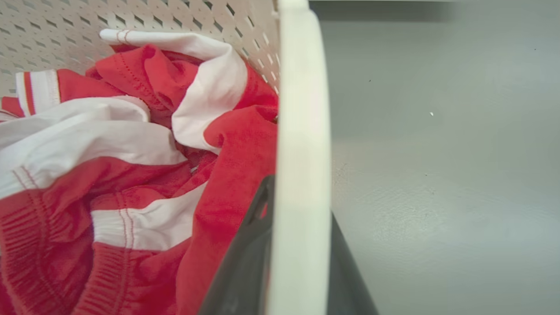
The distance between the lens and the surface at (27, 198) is 12.2 cm.
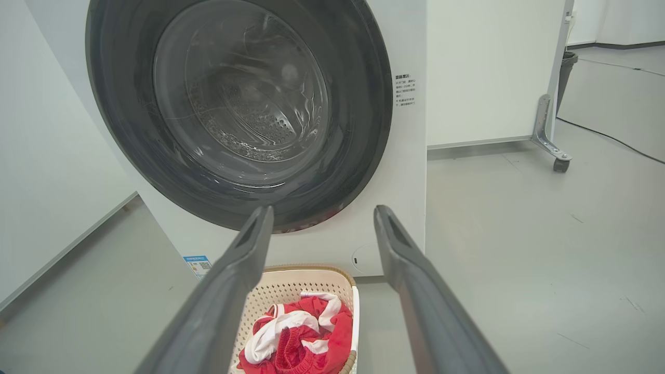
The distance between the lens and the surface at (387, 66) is 36.1 cm.
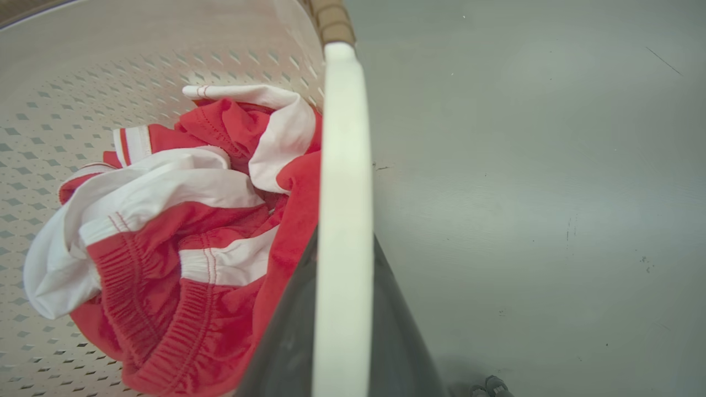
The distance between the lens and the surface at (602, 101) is 31.5 cm.
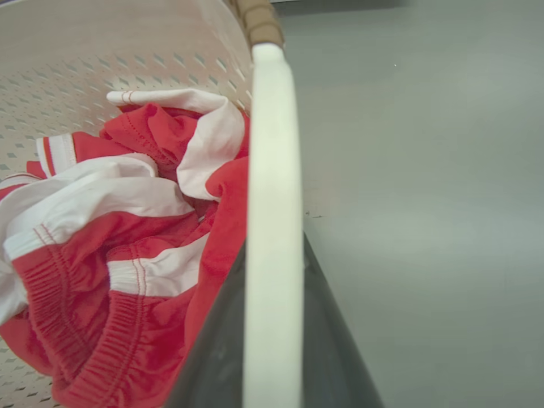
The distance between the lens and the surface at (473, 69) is 26.2 cm.
